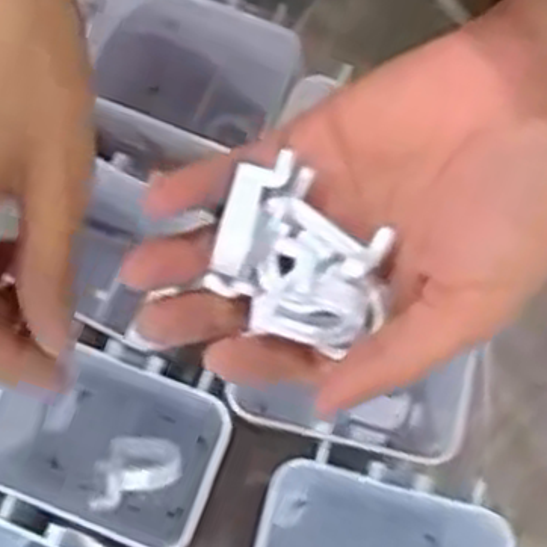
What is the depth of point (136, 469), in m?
0.412
